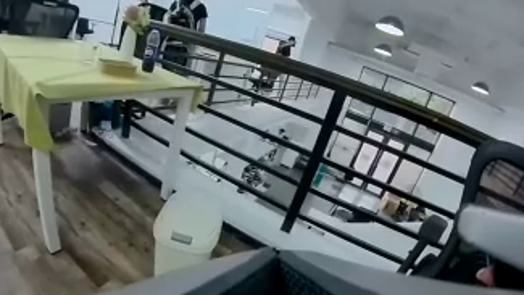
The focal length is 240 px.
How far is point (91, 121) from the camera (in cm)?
181.9
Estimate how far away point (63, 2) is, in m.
1.312
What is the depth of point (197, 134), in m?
1.489
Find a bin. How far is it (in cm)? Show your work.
Position in the image: (186, 229)
Endpoints: (153, 233), (220, 233)
Apparent size = 220 − 153 = 67 px
True size ≈ 21.9 cm
Depth = focal length × true size / apparent size = 240 × 21.9 / 67 = 78.4 cm
